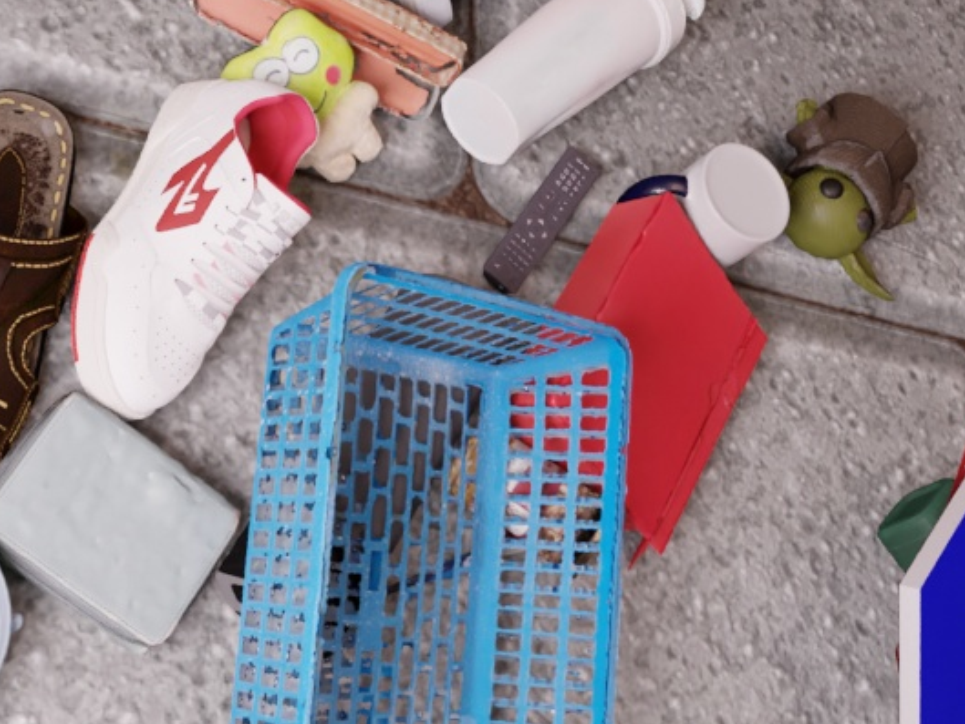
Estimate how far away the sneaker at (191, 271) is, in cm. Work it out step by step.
Opposite edges: (278, 86), (101, 403)
Actual size parallel to the image plane ~ 21.8 cm
Apparent size = sqrt((278 - 101)**2 + (403 - 86)**2) = 363 px
Focal length ~ 1670 px
Depth = focal length * actual size / apparent size = 1670 * 21.8 / 363 = 100.3 cm
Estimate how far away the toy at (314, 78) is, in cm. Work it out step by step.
Opposite edges: (269, 27), (378, 154)
Actual size parallel to the image plane ~ 11.2 cm
Apparent size = sqrt((378 - 269)**2 + (154 - 27)**2) = 167 px
Depth = focal length * actual size / apparent size = 1670 * 11.2 / 167 = 112.0 cm
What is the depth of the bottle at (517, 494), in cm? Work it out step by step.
Opposite edges: (444, 484), (602, 484)
Actual size parallel to the image plane ~ 10.1 cm
Apparent size = 602 - 444 = 158 px
Depth = focal length * actual size / apparent size = 1670 * 10.1 / 158 = 106.8 cm
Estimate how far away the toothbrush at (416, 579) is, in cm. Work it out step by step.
Opposite edges: (358, 552), (469, 566)
Actual size parallel to the image plane ~ 7.1 cm
Apparent size = sqrt((469 - 358)**2 + (566 - 552)**2) = 112 px
Depth = focal length * actual size / apparent size = 1670 * 7.1 / 112 = 105.9 cm
